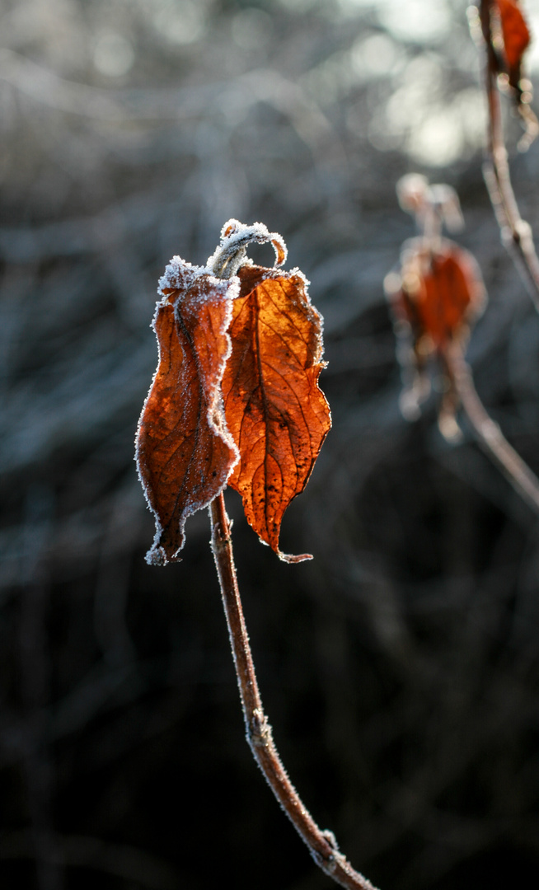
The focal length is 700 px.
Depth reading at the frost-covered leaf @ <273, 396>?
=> Looks like 131 mm.
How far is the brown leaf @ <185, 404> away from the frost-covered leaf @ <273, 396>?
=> Roughly 18 mm.
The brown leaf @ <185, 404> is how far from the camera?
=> 120 mm or so.
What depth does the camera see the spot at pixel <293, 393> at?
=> The spot at pixel <293, 393> sits about 131 mm away.
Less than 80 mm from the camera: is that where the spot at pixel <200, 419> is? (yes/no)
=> No.
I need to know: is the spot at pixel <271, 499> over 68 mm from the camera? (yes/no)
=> Yes.
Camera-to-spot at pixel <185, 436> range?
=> Roughly 120 mm.
